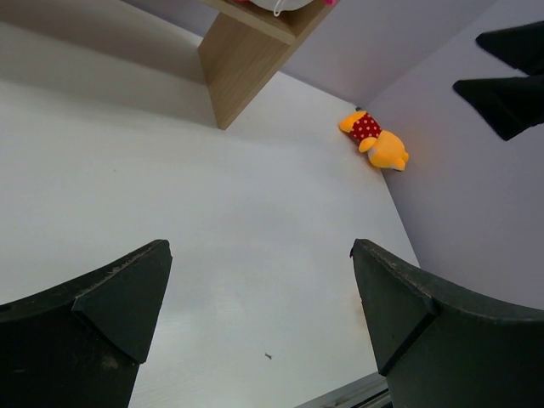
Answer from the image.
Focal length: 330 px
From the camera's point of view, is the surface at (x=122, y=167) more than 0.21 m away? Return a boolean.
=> true
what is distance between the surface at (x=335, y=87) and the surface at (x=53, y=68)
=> 0.705 m
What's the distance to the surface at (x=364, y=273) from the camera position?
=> 0.133 m
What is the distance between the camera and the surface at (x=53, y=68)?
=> 0.440 m
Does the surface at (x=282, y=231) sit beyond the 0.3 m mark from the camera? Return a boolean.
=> true
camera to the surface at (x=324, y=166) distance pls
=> 0.759 m
